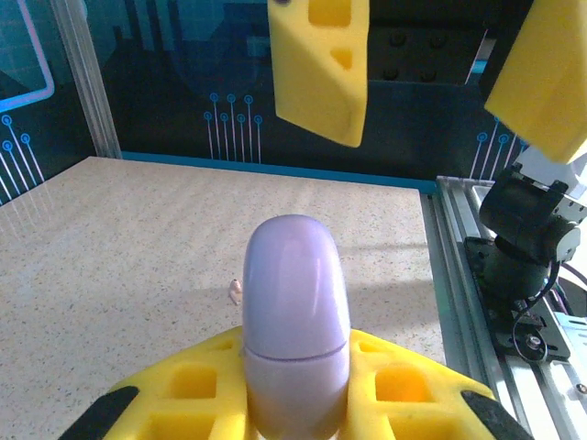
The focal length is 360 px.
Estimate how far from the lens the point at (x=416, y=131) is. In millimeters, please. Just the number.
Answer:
668
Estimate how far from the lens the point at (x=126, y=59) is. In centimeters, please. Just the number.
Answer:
71.9
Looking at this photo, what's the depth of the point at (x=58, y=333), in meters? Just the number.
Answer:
0.381
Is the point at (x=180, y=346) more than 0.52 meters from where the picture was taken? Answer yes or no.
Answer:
No
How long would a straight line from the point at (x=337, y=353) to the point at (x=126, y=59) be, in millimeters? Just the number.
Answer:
821
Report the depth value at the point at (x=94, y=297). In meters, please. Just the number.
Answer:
0.426
